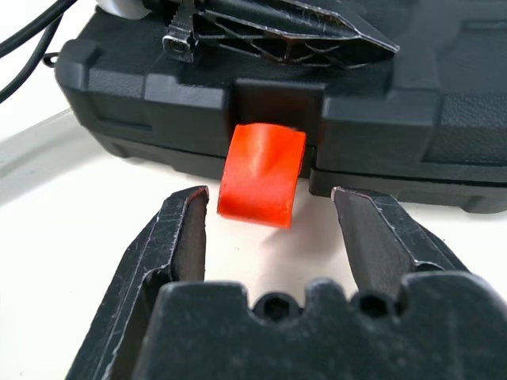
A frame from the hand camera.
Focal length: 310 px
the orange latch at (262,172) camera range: 11.8 cm
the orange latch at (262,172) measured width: 2.9 cm
